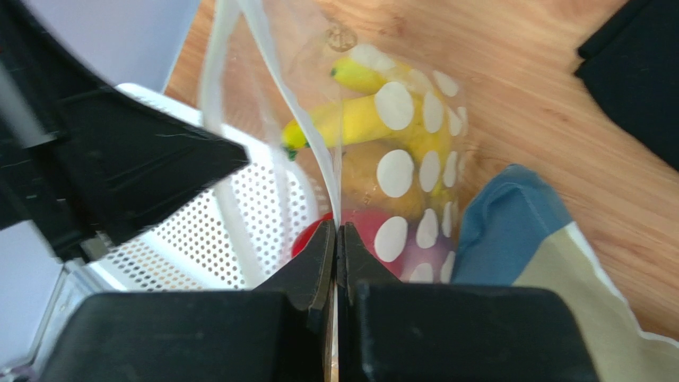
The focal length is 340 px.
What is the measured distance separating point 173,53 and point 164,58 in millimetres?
16

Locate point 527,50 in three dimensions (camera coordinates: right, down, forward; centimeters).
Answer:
(18.4, -13.4, 32.5)

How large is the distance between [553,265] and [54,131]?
0.988 ft

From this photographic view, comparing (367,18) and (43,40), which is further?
(367,18)

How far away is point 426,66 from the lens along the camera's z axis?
0.36m

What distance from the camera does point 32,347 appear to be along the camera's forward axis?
62.7cm

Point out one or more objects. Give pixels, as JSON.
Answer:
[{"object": "bananas", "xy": [359, 111]}]

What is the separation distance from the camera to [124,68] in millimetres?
504

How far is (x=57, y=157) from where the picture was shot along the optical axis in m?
0.12

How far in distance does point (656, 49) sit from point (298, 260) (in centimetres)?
34.8

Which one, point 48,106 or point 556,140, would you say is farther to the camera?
point 556,140

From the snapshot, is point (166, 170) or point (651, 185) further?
point (651, 185)

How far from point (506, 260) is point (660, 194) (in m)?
0.17

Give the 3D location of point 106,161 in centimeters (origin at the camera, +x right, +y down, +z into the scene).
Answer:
(-9.1, -1.1, 13.4)

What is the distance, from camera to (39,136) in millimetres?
111

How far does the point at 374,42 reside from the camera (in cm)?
38.3

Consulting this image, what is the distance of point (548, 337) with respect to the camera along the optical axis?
3.1 centimetres

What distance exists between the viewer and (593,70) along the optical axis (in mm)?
287
